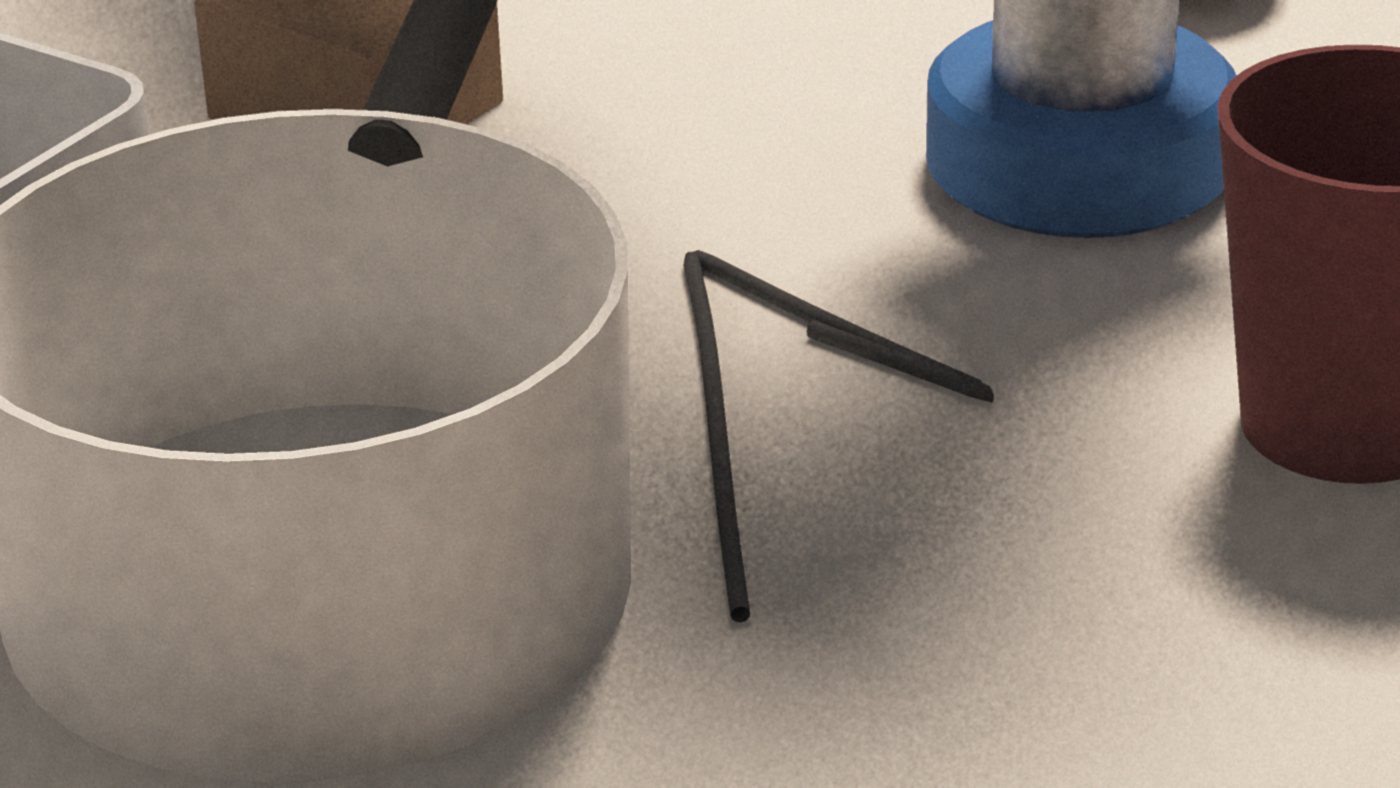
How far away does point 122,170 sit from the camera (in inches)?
33.22

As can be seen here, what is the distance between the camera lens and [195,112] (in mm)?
1064

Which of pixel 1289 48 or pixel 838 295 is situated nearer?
pixel 838 295

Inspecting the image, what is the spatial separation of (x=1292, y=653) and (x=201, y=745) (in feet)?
0.893

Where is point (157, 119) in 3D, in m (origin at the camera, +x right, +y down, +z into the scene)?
(-0.181, -0.091, 1.060)

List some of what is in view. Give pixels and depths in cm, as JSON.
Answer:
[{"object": "pot", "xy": [300, 347], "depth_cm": 89.1}]

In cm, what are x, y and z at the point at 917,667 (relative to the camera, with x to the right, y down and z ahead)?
(5.5, 6.9, 80.0)

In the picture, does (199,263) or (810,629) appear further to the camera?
(199,263)

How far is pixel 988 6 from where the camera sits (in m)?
1.117

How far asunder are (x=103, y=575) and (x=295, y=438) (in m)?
0.149

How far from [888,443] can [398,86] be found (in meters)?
0.167

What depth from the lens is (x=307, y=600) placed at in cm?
73.7

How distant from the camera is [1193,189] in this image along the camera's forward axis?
0.978m

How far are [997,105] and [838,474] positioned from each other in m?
0.162

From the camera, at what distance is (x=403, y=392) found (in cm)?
89.8

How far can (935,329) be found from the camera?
0.936 m

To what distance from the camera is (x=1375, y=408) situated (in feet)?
2.776

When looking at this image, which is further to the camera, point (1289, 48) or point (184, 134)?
point (1289, 48)
